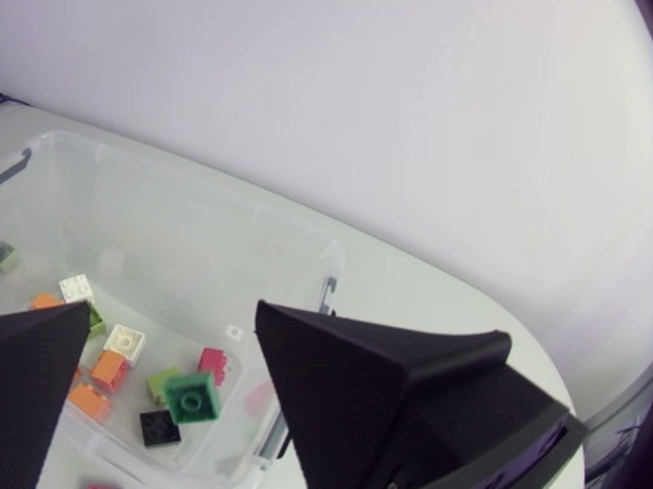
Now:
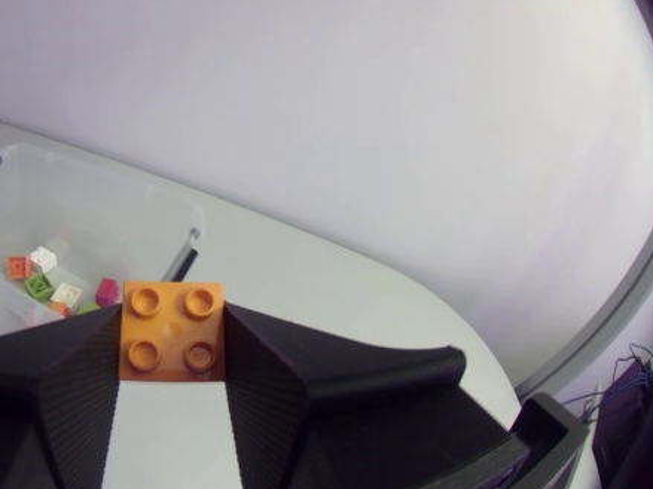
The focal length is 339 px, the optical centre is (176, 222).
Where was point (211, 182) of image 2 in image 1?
[293, 184]
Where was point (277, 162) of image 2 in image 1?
[375, 164]
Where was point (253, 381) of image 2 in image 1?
on the gripper
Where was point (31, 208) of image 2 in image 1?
[72, 218]
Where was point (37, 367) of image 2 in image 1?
on the gripper
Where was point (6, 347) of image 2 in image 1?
on the gripper
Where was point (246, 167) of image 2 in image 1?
[337, 168]
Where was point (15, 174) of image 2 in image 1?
[50, 172]
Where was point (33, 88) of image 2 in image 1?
[74, 67]
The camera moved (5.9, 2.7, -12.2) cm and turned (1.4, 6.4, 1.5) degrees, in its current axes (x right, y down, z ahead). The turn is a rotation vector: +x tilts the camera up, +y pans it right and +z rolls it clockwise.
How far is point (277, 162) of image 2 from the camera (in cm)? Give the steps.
In image 1: (375, 164)
Lens distortion: too large to triangulate
Depth by eye ~ 58.9 cm
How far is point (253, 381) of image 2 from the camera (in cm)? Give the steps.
In image 1: it moves with the camera, so can't triangulate
Depth by eye ~ 6.6 cm
